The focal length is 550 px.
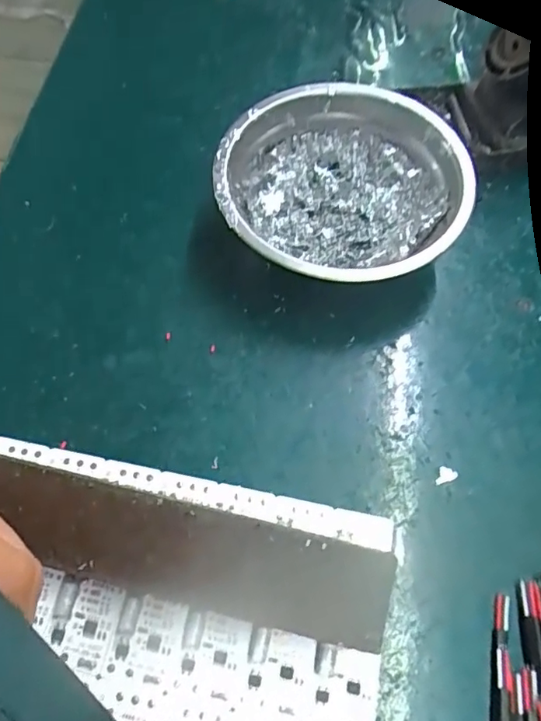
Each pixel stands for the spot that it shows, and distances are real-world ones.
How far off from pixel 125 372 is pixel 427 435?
0.145 m

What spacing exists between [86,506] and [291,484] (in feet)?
0.280

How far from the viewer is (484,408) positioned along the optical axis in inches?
10.29

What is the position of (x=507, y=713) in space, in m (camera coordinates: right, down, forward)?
(0.086, 0.128, 0.200)

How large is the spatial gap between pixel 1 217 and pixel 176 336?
0.425 feet

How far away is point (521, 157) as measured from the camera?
0.333m

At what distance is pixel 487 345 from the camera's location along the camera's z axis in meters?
0.280

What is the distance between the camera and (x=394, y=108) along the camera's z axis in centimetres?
30.4

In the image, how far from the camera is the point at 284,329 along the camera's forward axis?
27.9cm

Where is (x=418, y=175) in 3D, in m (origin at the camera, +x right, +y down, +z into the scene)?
(0.082, -0.102, 0.305)

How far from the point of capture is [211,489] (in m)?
0.238

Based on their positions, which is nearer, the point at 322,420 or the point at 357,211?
the point at 322,420

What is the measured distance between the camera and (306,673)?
8.15 inches

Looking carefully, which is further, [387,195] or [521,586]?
[387,195]

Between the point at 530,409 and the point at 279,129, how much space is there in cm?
20.1

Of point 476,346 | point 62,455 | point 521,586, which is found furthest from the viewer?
point 476,346

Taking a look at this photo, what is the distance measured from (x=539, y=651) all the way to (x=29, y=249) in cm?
30.4

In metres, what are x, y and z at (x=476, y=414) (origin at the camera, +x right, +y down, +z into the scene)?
(0.097, 0.025, 0.260)

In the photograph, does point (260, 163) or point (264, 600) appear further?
point (260, 163)

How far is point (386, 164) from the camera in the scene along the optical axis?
31.4cm

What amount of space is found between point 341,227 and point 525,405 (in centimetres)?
13.2

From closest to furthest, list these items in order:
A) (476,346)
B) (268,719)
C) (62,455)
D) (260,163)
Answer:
(268,719)
(62,455)
(476,346)
(260,163)

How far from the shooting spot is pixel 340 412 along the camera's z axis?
25.9cm
